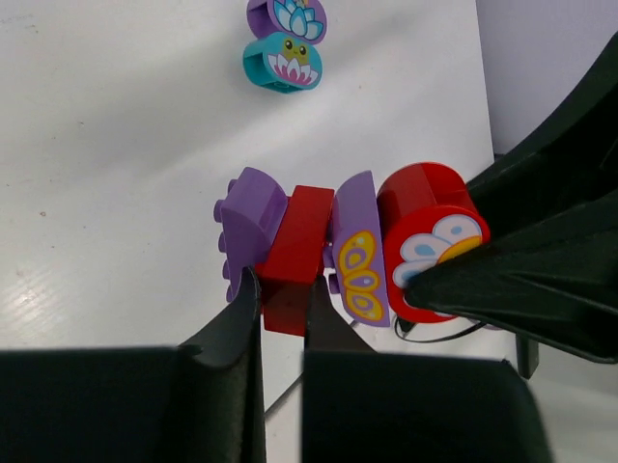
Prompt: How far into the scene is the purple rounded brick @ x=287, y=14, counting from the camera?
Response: 0.301 meters.

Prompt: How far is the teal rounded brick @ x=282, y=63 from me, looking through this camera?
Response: 0.306 meters.

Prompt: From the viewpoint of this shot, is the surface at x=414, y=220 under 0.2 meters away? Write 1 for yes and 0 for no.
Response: 1

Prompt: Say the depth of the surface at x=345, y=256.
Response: 0.141 meters.

